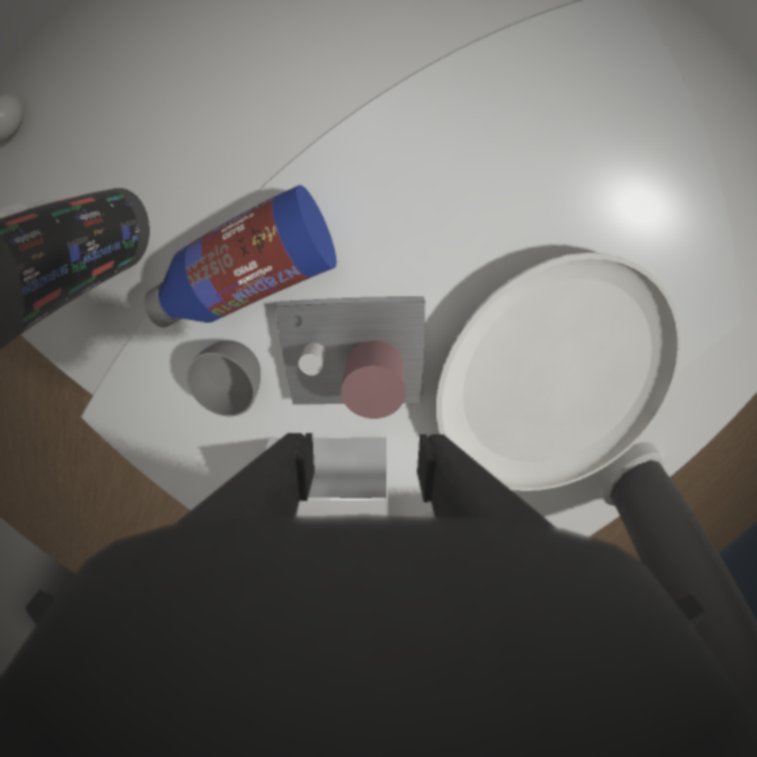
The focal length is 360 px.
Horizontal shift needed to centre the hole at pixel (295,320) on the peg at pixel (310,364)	2.8 centimetres
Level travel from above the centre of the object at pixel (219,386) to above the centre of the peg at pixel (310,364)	7.5 centimetres
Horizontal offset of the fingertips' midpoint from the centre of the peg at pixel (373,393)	5.0 centimetres
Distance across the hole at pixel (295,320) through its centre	0.9 centimetres
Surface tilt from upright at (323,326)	90°
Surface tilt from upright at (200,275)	77°
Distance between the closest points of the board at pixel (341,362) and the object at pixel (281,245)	1.5 centimetres
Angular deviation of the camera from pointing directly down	32°
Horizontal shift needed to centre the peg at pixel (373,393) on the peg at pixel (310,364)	4.4 centimetres
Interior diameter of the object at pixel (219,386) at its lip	5.4 centimetres
